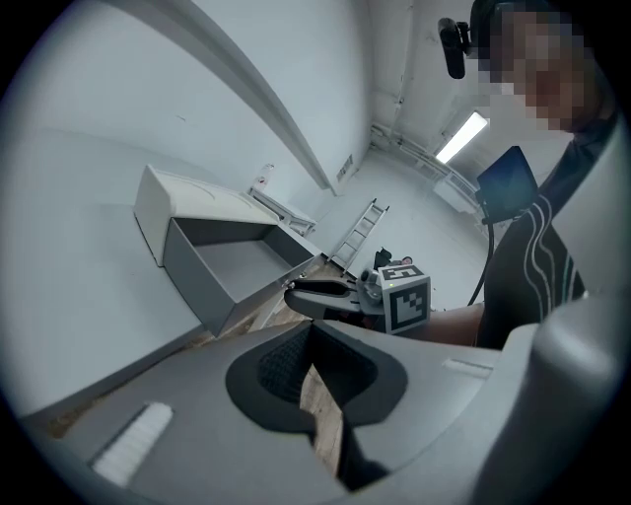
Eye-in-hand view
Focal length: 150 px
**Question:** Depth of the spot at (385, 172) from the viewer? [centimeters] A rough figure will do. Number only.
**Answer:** 318

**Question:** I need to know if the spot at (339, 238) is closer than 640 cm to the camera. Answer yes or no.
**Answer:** Yes

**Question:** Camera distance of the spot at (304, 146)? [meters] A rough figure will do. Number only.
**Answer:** 1.53

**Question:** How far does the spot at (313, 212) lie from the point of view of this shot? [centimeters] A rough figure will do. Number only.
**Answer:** 318

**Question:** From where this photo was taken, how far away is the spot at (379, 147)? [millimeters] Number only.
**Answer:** 3016

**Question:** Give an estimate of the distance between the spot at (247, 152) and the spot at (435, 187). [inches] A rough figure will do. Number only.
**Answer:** 142

